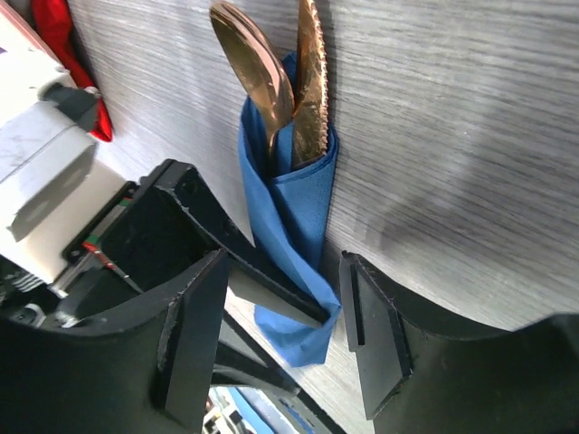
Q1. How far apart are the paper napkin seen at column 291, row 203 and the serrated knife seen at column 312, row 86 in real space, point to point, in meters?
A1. I get 0.056 m.

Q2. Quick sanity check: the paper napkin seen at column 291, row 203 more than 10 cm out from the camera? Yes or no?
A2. Yes

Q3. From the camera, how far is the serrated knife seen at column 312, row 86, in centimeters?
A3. Somewhere near 12.4 cm.

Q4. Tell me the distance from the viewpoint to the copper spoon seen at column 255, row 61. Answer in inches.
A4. 5.0 in from the camera.

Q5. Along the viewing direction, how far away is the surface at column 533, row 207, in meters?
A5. Maybe 0.095 m.

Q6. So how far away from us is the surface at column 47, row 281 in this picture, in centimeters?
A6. Approximately 15.4 cm.

